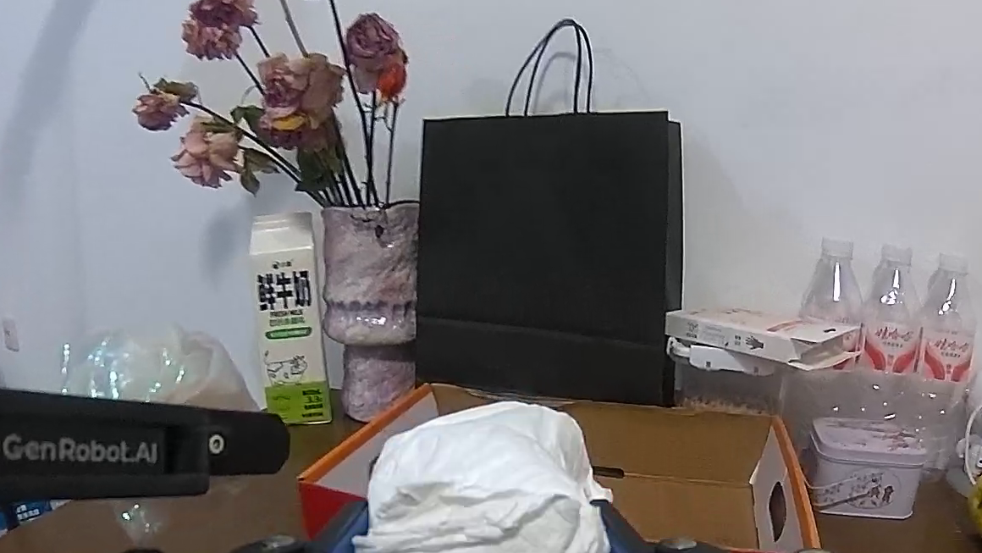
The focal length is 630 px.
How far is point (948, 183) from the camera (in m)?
0.466
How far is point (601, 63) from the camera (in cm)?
59.3
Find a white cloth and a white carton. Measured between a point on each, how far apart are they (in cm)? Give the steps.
White cloth: pixel (484, 517), depth: about 10.9 cm
White carton: pixel (291, 361), depth: about 66.9 cm
Difference in the image plane: about 20.8 cm
Depth difference = 66.9 - 10.9 = 56.0 cm
Total distance = sqrt(difference in the image plane^2 + depth difference^2) = sqrt(20.8^2 + 56.0^2) = 59.7 cm
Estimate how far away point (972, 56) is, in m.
0.417
